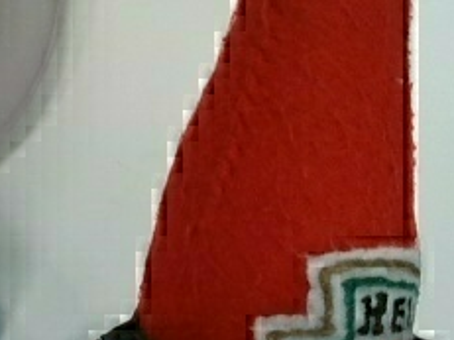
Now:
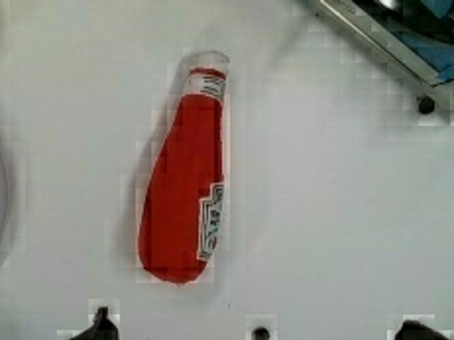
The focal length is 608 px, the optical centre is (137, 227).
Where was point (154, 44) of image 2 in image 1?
out of view
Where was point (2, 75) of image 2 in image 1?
out of view
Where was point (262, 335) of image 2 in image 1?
out of view
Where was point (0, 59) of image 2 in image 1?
out of view
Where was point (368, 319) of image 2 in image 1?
out of view
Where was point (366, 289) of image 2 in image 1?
out of view
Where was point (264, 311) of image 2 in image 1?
out of view
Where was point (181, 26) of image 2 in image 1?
out of view
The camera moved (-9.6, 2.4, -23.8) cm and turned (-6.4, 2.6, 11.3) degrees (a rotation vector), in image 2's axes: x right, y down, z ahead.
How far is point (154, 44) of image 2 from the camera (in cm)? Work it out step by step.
Match in image 1: out of view, so can't triangulate
Depth by eye ≈ 49.1 cm
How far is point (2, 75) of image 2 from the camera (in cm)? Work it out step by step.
Match in image 1: out of view, so can't triangulate
Depth by eye ≈ 49.7 cm
